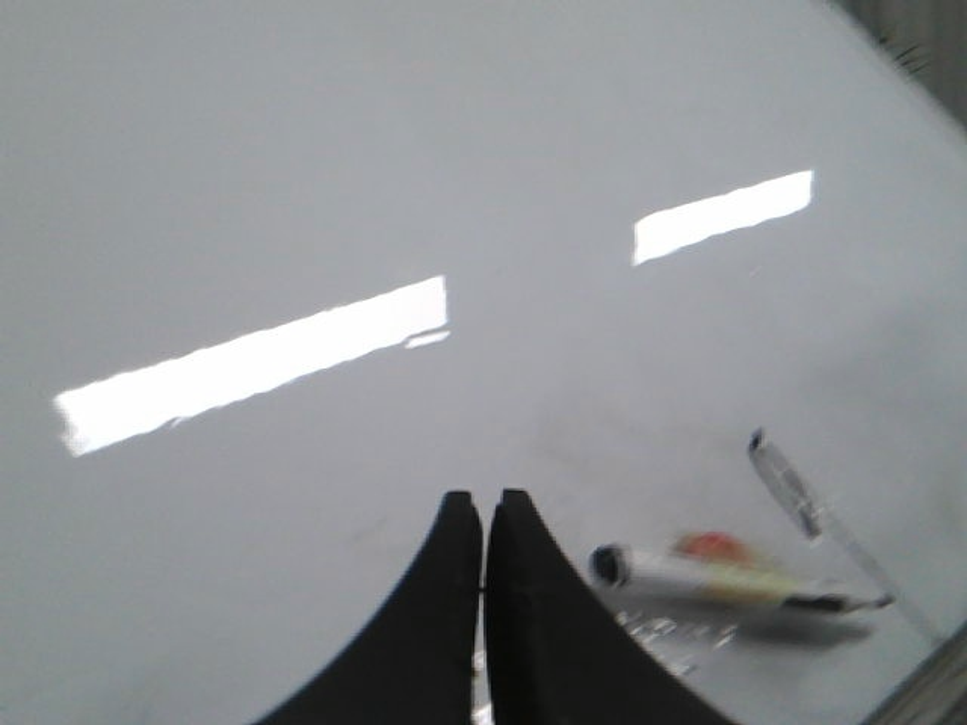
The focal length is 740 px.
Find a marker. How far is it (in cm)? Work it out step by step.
Position in the image: (623, 567)
Edges: (737, 603), (744, 566)
Size in the image = √((744 − 737)² + (603 − 566)²) = 38 px
True size ≈ 1.6 cm
Distance from the camera = focal length × true size ÷ size in the image = 740 × 1.6 ÷ 38 = 31.2 cm
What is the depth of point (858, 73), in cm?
56.5
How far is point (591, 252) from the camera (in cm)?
40.2
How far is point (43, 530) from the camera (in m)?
0.268
